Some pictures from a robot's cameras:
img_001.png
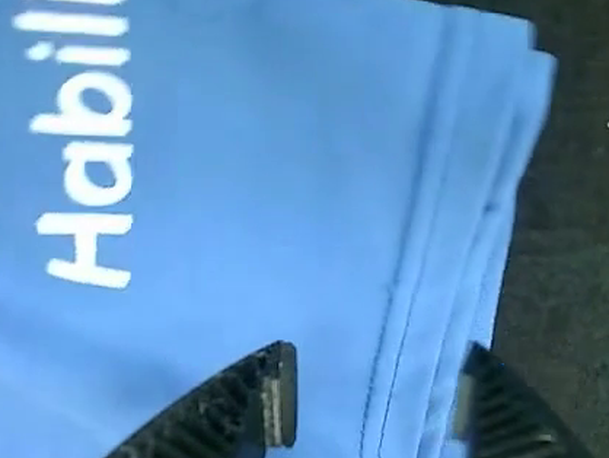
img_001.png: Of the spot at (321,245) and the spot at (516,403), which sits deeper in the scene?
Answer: the spot at (321,245)
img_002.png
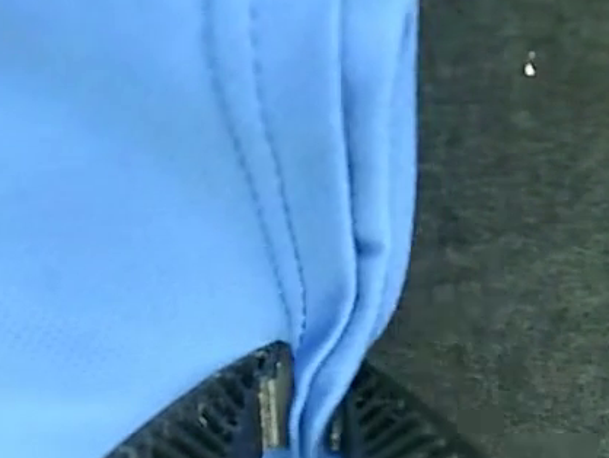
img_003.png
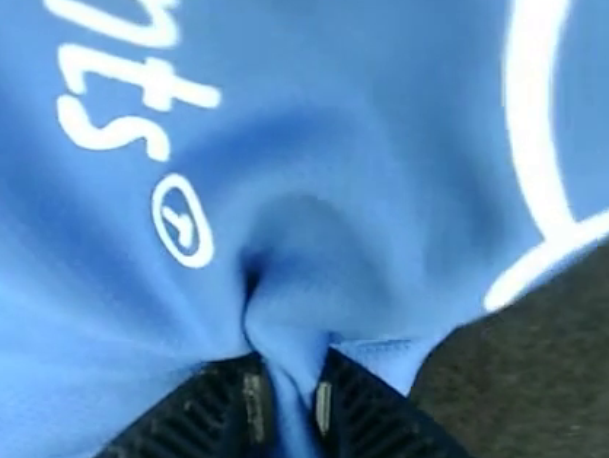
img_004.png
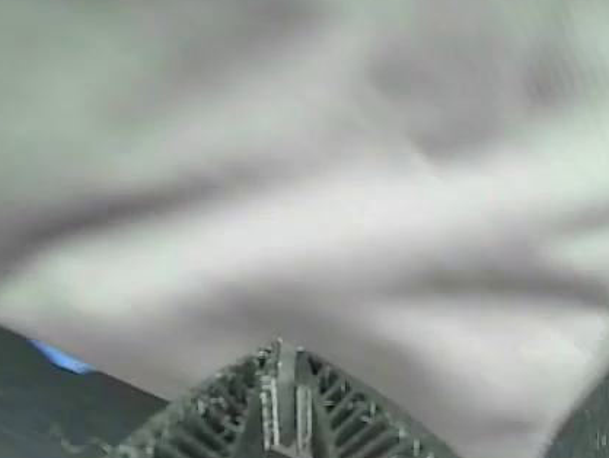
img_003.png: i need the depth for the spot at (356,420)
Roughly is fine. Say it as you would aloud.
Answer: ten centimetres
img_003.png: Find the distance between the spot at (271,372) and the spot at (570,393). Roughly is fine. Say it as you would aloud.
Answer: seven centimetres
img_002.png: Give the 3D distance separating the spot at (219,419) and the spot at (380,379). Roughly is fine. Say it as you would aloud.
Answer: three centimetres
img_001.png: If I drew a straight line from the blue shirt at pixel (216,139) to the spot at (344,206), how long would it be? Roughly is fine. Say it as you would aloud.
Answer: three centimetres
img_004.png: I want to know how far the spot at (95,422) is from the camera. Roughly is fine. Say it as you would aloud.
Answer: twenty-one centimetres
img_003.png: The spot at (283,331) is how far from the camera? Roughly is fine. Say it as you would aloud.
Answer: twelve centimetres
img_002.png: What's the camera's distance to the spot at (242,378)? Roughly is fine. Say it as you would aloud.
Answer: twelve centimetres
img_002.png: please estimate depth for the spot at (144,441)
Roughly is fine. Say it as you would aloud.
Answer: ten centimetres
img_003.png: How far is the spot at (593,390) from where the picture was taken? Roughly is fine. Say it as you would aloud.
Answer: fourteen centimetres
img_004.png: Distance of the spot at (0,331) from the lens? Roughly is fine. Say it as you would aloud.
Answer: twenty centimetres
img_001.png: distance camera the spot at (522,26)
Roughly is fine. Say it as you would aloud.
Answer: fifteen centimetres
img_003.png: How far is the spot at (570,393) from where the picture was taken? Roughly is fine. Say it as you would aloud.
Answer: fourteen centimetres
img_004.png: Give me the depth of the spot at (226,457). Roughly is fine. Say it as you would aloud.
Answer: ten centimetres
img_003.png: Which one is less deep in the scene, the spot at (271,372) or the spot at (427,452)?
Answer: the spot at (427,452)
